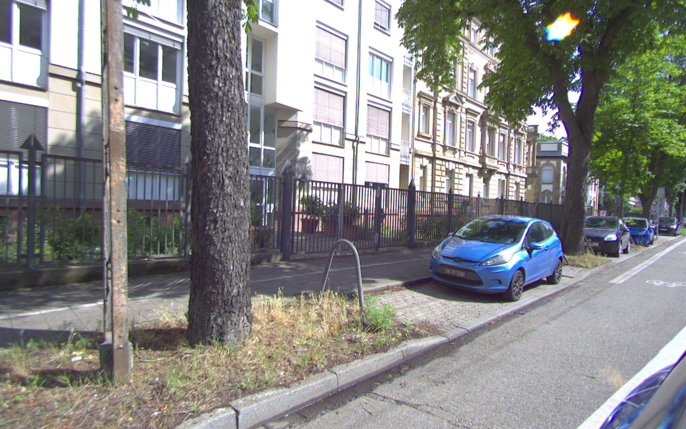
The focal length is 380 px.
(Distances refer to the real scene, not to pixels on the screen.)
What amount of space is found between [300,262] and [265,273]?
1526 mm

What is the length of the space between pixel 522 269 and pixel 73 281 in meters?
7.70

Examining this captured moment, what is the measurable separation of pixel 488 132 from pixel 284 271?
2711 centimetres

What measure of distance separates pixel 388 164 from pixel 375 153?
1.34m

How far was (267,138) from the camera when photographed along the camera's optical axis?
1841 cm

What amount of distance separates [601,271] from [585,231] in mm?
4732

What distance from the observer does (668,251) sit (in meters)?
17.0

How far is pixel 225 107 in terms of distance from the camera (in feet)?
11.3

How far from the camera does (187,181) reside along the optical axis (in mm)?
13303

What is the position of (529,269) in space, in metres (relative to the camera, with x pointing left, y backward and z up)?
(-3.50, -7.22, -0.99)

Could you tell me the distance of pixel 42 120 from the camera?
34.0 ft

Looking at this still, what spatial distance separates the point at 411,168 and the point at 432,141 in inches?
117

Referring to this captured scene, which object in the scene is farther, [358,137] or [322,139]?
[358,137]

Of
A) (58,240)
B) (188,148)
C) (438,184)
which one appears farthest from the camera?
(438,184)

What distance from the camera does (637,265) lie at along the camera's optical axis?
39.4ft

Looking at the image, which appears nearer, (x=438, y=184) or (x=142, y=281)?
(x=142, y=281)

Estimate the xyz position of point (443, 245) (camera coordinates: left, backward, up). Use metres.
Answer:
(-1.96, -7.47, -0.58)

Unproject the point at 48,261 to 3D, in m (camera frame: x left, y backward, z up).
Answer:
(5.57, -6.97, -0.86)

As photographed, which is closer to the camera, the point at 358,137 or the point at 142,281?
the point at 142,281

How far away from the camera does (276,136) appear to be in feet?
54.6

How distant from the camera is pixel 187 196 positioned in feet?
43.6

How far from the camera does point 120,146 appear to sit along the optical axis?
2.72 m

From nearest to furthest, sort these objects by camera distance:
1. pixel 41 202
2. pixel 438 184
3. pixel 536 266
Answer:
pixel 536 266
pixel 41 202
pixel 438 184
